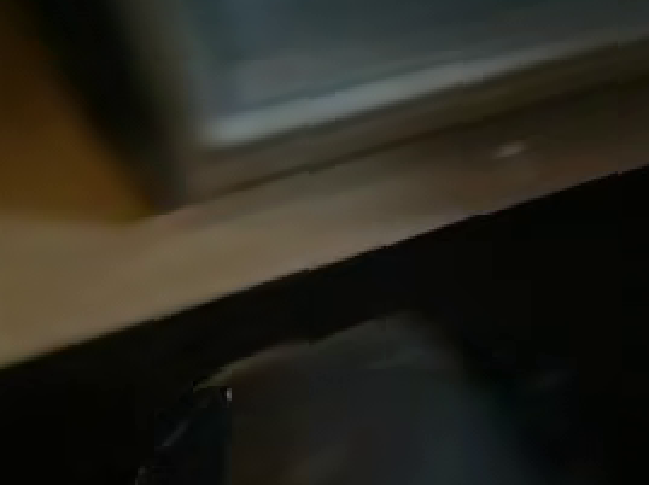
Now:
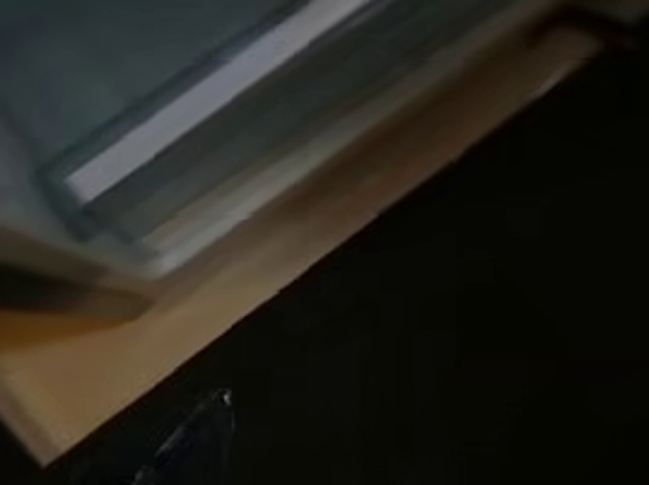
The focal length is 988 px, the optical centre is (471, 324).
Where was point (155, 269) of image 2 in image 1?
[213, 123]
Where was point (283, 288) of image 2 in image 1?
[362, 255]
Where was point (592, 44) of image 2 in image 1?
out of view
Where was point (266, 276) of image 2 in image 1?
[345, 231]
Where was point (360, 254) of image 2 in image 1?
[479, 246]
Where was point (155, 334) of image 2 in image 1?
[167, 255]
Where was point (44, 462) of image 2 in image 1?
out of view
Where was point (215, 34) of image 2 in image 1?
out of view
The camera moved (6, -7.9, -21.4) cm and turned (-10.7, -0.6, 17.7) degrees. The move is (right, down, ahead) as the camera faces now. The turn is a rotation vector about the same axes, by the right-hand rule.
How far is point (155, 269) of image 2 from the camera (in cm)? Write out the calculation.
In image 1: (213, 123)
Lens distortion: small
Corrected for the turn = (213, 123) rotated by (10.7, 0.6, -17.7) degrees = (131, 18)
Disparity in y = 18 - 269 = -251 px
Pixels from centre = 18 - 324 = -306 px
Depth = (focal length × move down - pixels from centre × move ahead) / disparity = (988 × (-7.9) - (-306) × (-21.4)) / (-251) = (-7805.2 - 6548.4) / (-251) = -14353.6 / (-251) = 57.2 cm
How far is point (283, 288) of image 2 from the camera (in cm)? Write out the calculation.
In image 1: (362, 255)
Lens distortion: small
Corrected for the turn = (362, 255) rotated by (10.7, 0.6, -17.7) degrees = (324, 105)
Disparity in y = 105 - 288 = -183 px
Pixels from centre = 105 - 324 = -219 px
Depth = (focal length × move down - pixels from centre × move ahead) / disparity = (988 × (-7.9) - (-219) × (-21.4)) / (-183) = (-7805.2 - 4686.6) / (-183) = -12491.8 / (-183) = 68.3 cm
